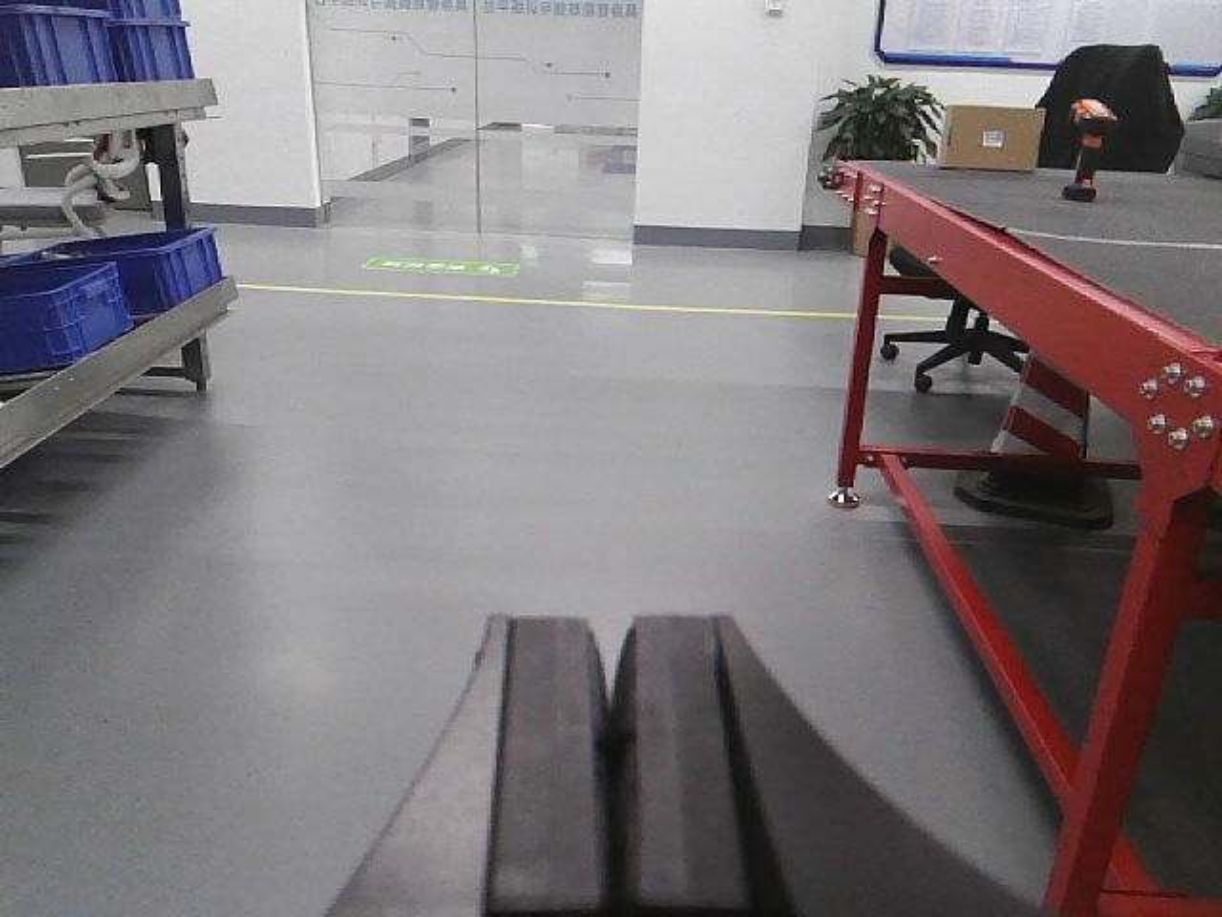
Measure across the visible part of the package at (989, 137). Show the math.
Real size ≈ 22.9 cm
Endpoints: (943, 135), (1038, 140)
Size in the image = √((1038 - 943)² + (140 - 135)²) = 95 px
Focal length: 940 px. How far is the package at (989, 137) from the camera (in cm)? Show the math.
Distance from the camera = focal length · real size / size in the image = 940 · 22.9 / 95 = 226.6 cm
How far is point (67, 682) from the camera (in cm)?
156.1
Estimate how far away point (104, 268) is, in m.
2.170
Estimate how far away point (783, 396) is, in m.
3.004
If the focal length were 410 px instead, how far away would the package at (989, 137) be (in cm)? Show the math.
Distance from the camera = focal length · real size / size in the image = 410 · 22.9 / 95 = 98.8 cm
